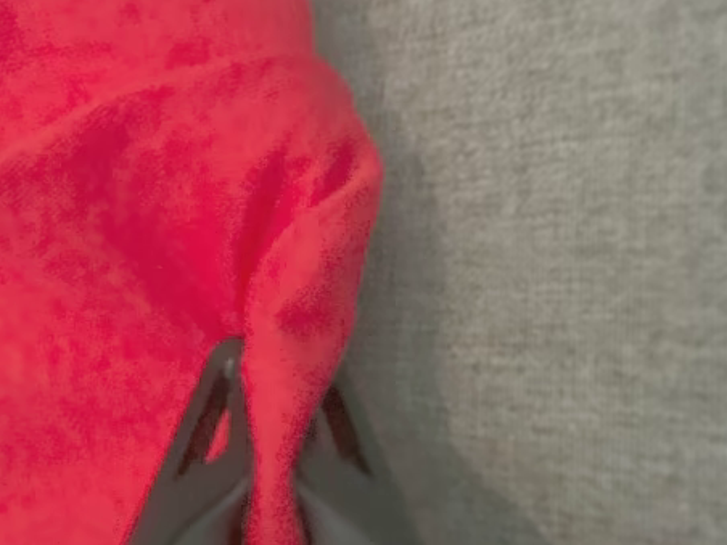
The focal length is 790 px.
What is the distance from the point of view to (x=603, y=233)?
10.7 cm

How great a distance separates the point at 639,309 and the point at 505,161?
2.7cm

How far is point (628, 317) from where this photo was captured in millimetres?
103

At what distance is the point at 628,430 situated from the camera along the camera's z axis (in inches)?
3.93

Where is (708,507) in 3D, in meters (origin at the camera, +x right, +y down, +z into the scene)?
(0.038, 0.026, 0.094)

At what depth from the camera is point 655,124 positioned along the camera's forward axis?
10.7cm

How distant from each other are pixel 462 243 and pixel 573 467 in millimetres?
33

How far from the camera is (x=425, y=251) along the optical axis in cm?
11.8

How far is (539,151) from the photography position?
113 millimetres

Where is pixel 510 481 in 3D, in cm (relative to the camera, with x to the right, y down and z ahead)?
(1.9, 2.7, 10.5)

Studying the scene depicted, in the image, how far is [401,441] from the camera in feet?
0.370

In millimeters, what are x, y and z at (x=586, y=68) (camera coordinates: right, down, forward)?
(30, -27, 113)

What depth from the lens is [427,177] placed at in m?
0.121

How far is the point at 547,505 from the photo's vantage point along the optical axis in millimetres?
102

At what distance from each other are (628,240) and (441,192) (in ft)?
0.087
